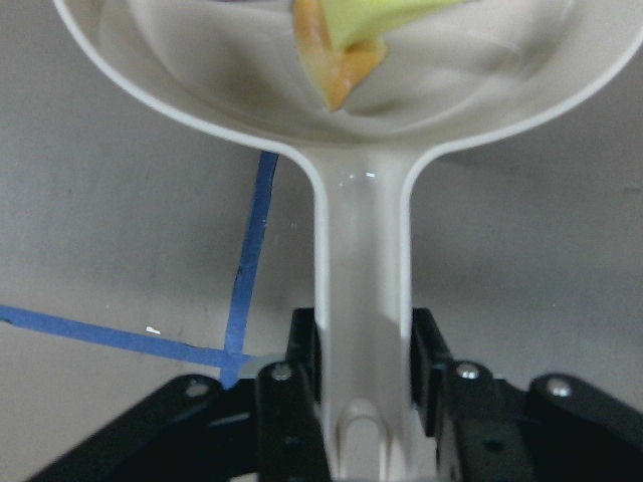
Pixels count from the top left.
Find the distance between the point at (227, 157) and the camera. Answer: Approx. 0.256 m.
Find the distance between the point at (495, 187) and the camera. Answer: Approx. 0.258 m.
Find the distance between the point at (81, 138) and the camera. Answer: Approx. 0.255 m.
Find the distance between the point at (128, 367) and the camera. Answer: Approx. 0.252 m.
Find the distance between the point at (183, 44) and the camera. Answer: Approx. 0.182 m.
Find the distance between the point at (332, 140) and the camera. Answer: Approx. 0.175 m.
